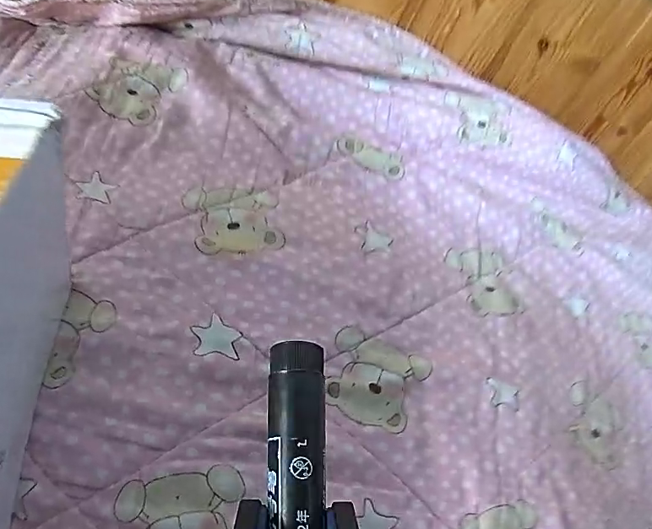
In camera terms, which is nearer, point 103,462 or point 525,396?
point 103,462

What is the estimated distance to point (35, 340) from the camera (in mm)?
195

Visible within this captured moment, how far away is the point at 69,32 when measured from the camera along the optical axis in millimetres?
363

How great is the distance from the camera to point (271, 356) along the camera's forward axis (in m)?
0.12

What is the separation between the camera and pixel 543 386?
0.32 metres

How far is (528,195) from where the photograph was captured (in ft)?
1.38

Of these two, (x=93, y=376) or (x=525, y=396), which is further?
(x=525, y=396)

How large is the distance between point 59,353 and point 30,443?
4.7cm

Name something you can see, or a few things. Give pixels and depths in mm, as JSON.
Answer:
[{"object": "black marker", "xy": [295, 452], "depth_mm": 111}, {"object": "pink bear-print quilt", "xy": [464, 233], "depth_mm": 371}]

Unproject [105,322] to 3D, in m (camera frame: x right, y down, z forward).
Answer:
(-0.112, 0.026, 0.247)

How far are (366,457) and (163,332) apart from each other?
122 mm

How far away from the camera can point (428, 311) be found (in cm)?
32.0

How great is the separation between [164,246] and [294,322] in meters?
0.09

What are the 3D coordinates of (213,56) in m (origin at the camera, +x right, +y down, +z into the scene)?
(-0.083, -0.166, 0.377)

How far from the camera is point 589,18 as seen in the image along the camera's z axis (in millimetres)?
381

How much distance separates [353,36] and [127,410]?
326mm

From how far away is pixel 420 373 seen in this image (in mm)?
290
